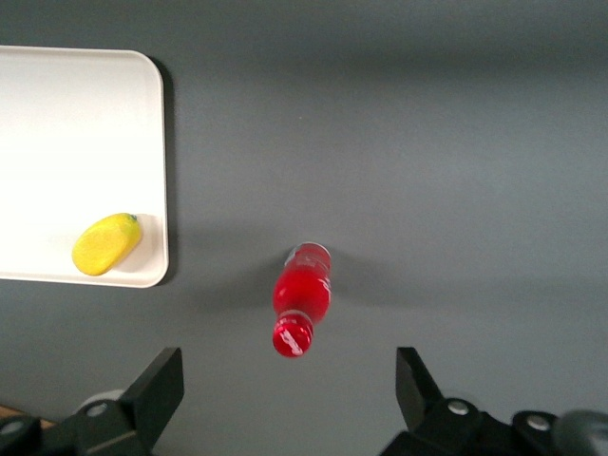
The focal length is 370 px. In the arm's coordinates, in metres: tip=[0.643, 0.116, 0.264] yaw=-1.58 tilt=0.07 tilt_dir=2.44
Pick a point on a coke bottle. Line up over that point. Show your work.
Coke bottle: pixel (302, 296)
Going straight down, the gripper lands at: (311, 231)
Gap right in the picture ≈ -0.002 m
Gap up in the picture ≈ -0.027 m
Picture right, in the arm's axes = (cos(yaw), sin(yaw)) = (cos(-1.58), sin(-1.58)) = (-0.009, -1.000)
Picture up, in the arm's axes = (-sin(yaw), cos(yaw)) = (1.000, -0.009)
Move = gap right × picture right + gap up × picture up = -0.002 × (-0.009, -1.000) + (-0.027) × (1.000, -0.009) = (-0.027, 0.002) m
New position = tip + move = (0.643, 0.116) + (-0.027, 0.002) = (0.616, 0.118) m
Length of the move = √((-0.027)² + 0.002²) = 0.027 m
Lined up before moving (within 0.02 m)? 0.027 ≥ 0.02, so no
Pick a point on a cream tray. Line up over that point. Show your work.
Cream tray: pixel (77, 123)
Going straight down, the gripper lands at: (311, 231)
Gap right in the picture ≈ -0.262 m
Gap up in the picture ≈ 0.130 m
Picture right, in the arm's axes = (cos(yaw), sin(yaw)) = (cos(-1.58), sin(-1.58)) = (-0.009, -1.000)
Picture up, in the arm's axes = (-sin(yaw), cos(yaw)) = (1.000, -0.009)
Move = gap right × picture right + gap up × picture up = -0.262 × (-0.009, -1.000) + 0.130 × (1.000, -0.009) = (0.132, 0.261) m
New position = tip + move = (0.643, 0.116) + (0.132, 0.261) = (0.775, 0.377) m
Length of the move = √(0.132² + 0.261²) = 0.292 m
Lined up before moving (within 0.02 m)? 0.292 ≥ 0.02, so no
